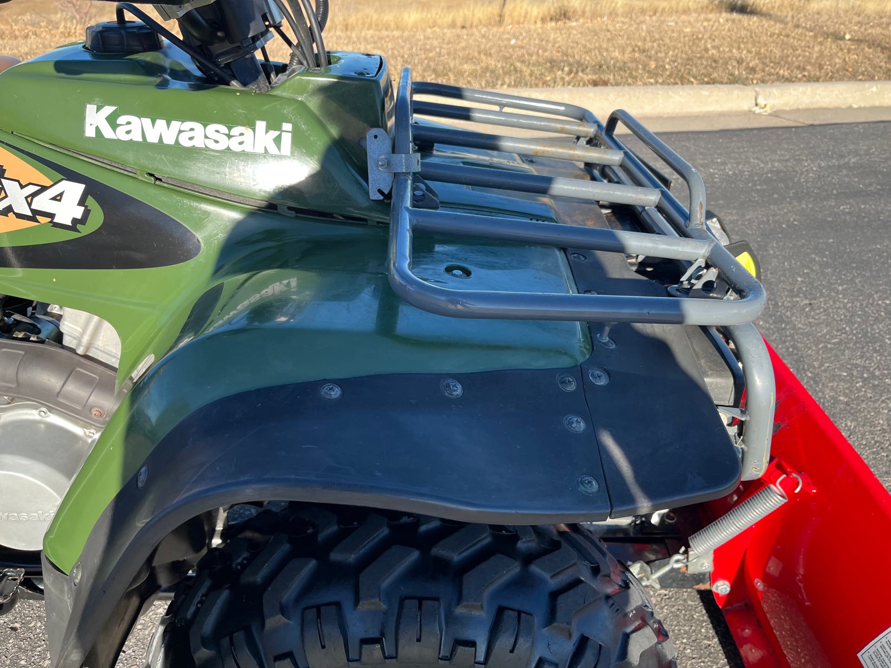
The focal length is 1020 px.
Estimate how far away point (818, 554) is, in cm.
129.1
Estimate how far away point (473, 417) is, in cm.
101.7
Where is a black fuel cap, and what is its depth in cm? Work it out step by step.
Position in the image: (122, 37)
Endpoints: (87, 36), (163, 41)
Span in the image = √((163 − 87)² + (41 − 36)²) = 76 px
Actual span ≈ 9.9 cm
Distance from the camera = focal length × actual span ÷ span in the image = 1020 × 9.9 ÷ 76 = 132.9 cm
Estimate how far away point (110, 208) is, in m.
1.240
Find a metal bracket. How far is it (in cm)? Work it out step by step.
Position in the image: (386, 163)
Endpoints: (383, 129), (386, 196)
Span in the image = √((386 − 383)² + (196 − 129)²) = 67 px
Actual span ≈ 7.9 cm
Distance from the camera = focal length × actual span ÷ span in the image = 1020 × 7.9 ÷ 67 = 120.3 cm
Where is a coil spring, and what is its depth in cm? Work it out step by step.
Position in the image: (739, 518)
Endpoints: (690, 551), (800, 478)
Span in the image = √((800 − 690)² + (551 − 478)²) = 132 px
Actual span ≈ 16.5 cm
Distance from the camera = focal length × actual span ÷ span in the image = 1020 × 16.5 ÷ 132 = 127.5 cm
